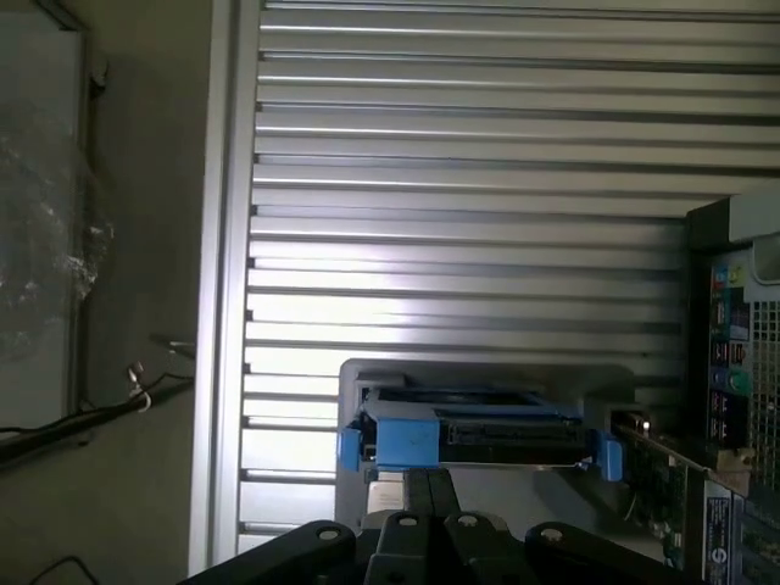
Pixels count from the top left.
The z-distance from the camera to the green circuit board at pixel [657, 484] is 0.286 m.
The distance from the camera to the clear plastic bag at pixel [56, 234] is 1.072 m.
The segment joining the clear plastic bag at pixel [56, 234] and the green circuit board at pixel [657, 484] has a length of 1.231 m.
